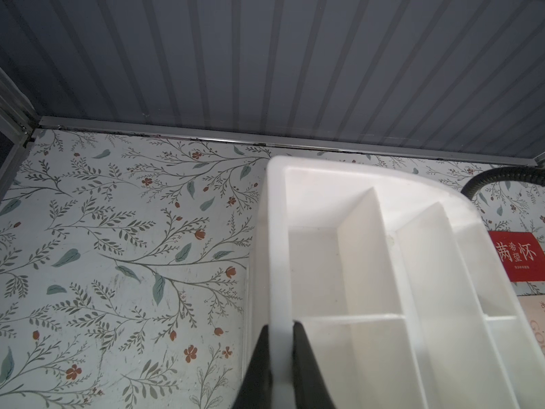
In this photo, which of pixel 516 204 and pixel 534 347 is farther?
pixel 516 204

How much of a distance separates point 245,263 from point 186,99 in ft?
0.972

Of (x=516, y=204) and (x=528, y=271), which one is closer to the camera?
(x=528, y=271)

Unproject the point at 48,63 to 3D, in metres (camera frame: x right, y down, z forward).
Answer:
(-0.347, -0.205, 0.368)

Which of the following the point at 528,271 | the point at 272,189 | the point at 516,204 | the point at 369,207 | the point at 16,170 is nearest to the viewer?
the point at 272,189

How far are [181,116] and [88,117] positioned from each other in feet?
0.582

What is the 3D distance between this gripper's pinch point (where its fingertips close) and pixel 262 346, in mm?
18

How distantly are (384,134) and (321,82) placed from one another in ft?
0.683

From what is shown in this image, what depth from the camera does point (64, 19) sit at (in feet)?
1.045

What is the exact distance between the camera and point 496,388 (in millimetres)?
126

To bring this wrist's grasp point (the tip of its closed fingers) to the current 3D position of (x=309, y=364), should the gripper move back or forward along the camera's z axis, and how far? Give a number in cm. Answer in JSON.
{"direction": "back", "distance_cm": 2.4}

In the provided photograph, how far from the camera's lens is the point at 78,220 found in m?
0.354

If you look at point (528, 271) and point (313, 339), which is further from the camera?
point (528, 271)

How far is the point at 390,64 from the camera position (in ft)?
1.226

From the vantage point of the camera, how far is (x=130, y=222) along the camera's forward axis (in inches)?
14.25

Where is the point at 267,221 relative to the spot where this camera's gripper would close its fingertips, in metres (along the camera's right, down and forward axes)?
(-0.006, -0.042, 0.015)

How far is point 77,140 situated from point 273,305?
491 mm

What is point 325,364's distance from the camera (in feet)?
0.512

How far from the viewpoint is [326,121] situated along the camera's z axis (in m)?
0.472

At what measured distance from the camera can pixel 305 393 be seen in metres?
0.062

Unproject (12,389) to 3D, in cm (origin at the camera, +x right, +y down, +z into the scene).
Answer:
(-28.7, 19.2, 26.5)

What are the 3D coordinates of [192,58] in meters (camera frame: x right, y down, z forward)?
(-0.124, -0.214, 0.362)

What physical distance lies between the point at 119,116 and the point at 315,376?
53.7cm

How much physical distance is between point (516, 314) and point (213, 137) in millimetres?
457

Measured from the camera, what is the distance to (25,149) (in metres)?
0.394

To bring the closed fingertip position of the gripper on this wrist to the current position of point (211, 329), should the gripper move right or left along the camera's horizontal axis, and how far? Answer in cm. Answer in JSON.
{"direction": "left", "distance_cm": 8.5}

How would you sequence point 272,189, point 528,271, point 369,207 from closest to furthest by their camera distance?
point 272,189, point 369,207, point 528,271
